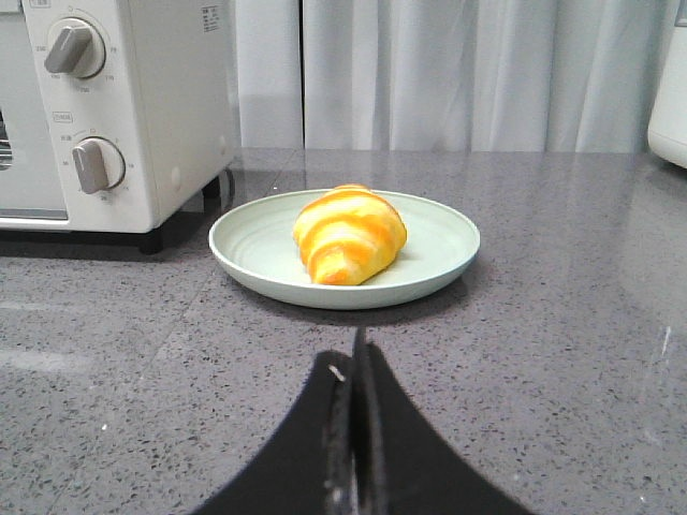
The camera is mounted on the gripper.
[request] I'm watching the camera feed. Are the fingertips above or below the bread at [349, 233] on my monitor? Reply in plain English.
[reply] In the image, the fingertips are below the bread at [349, 233].
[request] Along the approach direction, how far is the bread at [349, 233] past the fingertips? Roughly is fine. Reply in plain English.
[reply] Roughly 238 millimetres ahead of the tips.
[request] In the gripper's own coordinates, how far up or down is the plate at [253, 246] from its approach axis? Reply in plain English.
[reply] It's 75 millimetres down in the gripper's frame.
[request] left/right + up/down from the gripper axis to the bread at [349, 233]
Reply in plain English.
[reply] Shift 1 millimetre right and 46 millimetres down.
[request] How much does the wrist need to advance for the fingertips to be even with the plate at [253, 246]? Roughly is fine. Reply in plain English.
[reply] It's 289 millimetres.
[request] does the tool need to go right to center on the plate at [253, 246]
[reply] no
